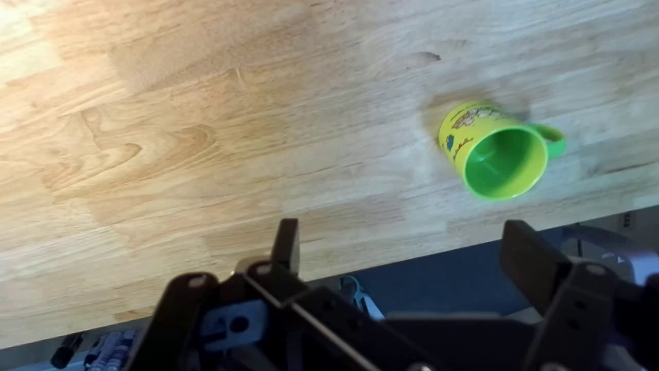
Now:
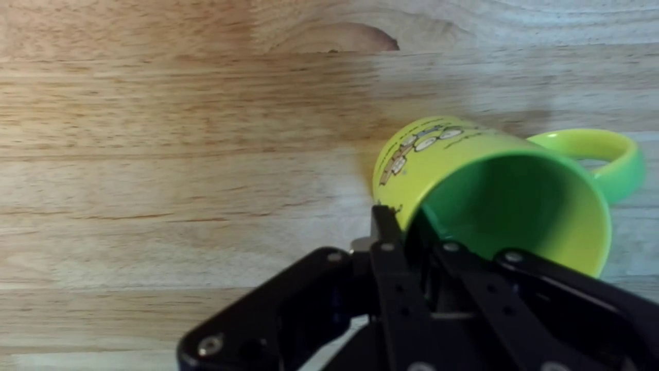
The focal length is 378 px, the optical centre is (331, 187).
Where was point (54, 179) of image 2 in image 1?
[278, 160]
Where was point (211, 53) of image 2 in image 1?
[347, 83]
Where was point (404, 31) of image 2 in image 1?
[442, 50]
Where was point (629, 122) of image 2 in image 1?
[569, 66]
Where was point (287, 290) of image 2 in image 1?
on the gripper
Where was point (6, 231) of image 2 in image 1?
[257, 190]
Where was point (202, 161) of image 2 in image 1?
[348, 136]
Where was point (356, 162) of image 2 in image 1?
[426, 119]
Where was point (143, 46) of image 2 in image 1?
[314, 88]
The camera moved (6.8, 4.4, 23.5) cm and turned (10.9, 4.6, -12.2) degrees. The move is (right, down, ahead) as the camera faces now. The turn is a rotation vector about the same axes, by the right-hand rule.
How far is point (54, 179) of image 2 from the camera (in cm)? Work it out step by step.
Same point in image 1: (278, 160)
Lens distortion: small
Corrected for the turn = (278, 160) rotated by (-10.9, -4.6, 12.2) degrees = (246, 218)
Shift in x = 246 - 54 = 192 px
Pixels from centre = 246 - 331 = -85 px
Depth = (focal length * move right - pixels from centre * move ahead) / shift = (378 * 6.8 - (-85) * 23.5) / 192 = (2570.4 - (-1997.5)) / 192 = 4567.9 / 192 = 23.8 cm
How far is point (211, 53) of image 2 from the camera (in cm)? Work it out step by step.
Same point in image 1: (347, 83)
Lens distortion: small
Corrected for the turn = (347, 83) rotated by (-10.9, -4.6, 12.2) degrees = (330, 159)
Shift in x = 330 - 211 = 119 px
Pixels from centre = 330 - 331 = -1 px
Depth = (focal length * move right - pixels from centre * move ahead) / shift = (378 * 6.8 - (-1) * 23.5) / 119 = (2570.4 - (-23.5)) / 119 = 2593.9 / 119 = 21.8 cm
